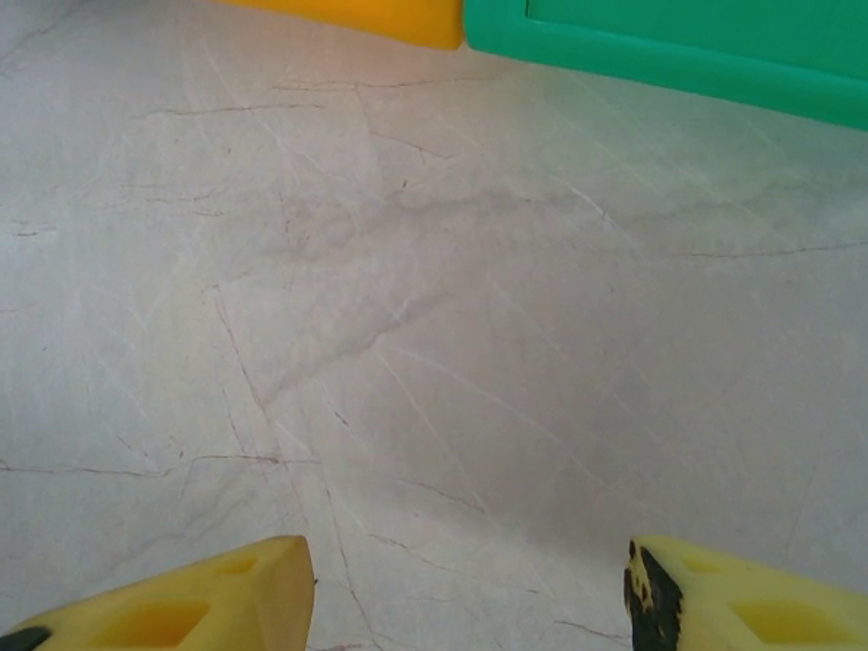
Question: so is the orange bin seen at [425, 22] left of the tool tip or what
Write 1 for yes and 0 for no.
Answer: 1

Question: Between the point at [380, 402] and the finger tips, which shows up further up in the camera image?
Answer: The point at [380, 402].

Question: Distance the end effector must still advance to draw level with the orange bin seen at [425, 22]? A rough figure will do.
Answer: 0.09 metres.

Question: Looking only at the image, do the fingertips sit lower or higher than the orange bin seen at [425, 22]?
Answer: Lower.

